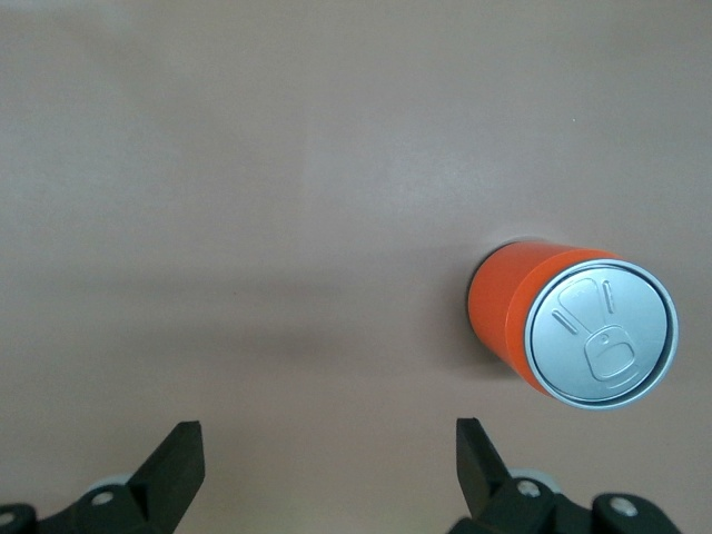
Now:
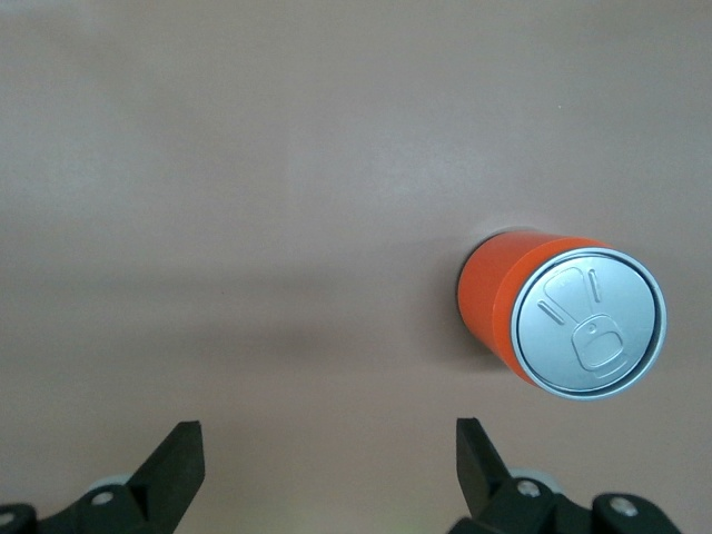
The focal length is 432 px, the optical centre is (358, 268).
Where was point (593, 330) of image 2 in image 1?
[606, 341]
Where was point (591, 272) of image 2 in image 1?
[605, 283]
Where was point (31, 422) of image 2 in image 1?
[39, 416]
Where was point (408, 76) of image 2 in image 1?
[426, 85]
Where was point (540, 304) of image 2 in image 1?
[554, 313]
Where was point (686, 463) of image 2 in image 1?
[690, 477]
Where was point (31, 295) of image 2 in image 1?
[44, 289]
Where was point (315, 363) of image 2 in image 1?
[324, 366]
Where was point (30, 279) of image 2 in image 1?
[44, 274]
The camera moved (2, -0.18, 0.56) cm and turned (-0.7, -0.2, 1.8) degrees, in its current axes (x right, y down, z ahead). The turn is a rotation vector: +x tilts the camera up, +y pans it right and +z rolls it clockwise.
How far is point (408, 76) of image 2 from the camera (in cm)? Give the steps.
In image 1: (426, 85)
Lens distortion: small
Without the rotation = (426, 85) rotated by (0.7, 0.2, -1.8) degrees = (422, 77)
Parallax in x = 422 - 408 = 14 px
Pixels from centre = 422 - 358 = 64 px
Depth = (focal length * move right - pixels from centre * move ahead) / parallax = (432 * 2 - 64 * 0.56) / 14 = (864 - 35.84) / 14 = 828.16 / 14 = 59.2 cm
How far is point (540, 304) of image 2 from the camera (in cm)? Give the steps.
In image 1: (554, 313)
Lens distortion: small
Without the rotation = (554, 313) rotated by (0.7, 0.2, -1.8) degrees = (557, 302)
Parallax in x = 557 - 540 = 17 px
Pixels from centre = 557 - 358 = 199 px
Depth = (focal length * move right - pixels from centre * move ahead) / parallax = (432 * 2 - 199 * 0.56) / 17 = (864 - 111.44) / 17 = 752.56 / 17 = 44.3 cm
